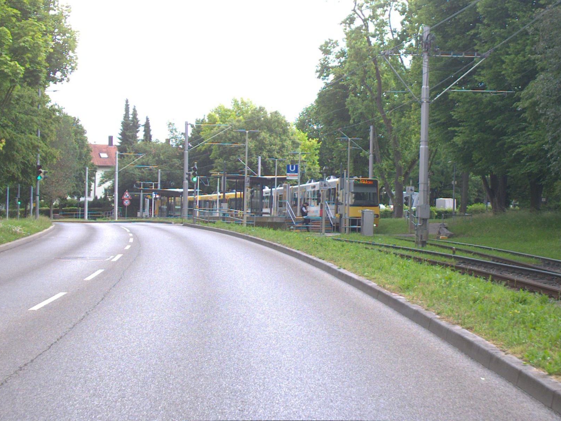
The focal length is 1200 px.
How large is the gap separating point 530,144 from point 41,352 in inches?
1749

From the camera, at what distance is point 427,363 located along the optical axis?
424 inches

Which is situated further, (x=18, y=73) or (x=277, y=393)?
(x=18, y=73)

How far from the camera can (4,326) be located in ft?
45.0

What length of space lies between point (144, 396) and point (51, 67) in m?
28.8

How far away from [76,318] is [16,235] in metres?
21.4

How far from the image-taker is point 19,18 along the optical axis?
116 feet

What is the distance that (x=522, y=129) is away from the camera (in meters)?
55.4

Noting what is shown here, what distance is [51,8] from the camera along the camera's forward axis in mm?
36763

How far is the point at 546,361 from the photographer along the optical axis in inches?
375

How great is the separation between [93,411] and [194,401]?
803 millimetres

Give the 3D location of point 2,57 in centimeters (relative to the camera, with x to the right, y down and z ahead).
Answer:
(-800, -436, 3453)

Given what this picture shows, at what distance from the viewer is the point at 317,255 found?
26.8 metres

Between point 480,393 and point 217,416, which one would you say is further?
point 480,393

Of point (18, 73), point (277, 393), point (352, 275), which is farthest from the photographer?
point (18, 73)

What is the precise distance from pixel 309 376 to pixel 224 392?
1.05m

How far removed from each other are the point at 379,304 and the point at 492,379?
657 cm

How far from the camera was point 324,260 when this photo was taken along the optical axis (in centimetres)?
2547

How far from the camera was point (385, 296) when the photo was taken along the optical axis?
57.6 feet

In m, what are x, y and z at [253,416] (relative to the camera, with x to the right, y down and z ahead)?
(-0.19, 1.40, 8.22)

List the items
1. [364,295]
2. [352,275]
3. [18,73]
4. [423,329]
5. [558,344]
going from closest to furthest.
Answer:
[558,344] < [423,329] < [364,295] < [352,275] < [18,73]

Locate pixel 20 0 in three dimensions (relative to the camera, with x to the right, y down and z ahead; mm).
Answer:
(-8369, -6719, 38727)

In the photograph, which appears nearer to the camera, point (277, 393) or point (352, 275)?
point (277, 393)
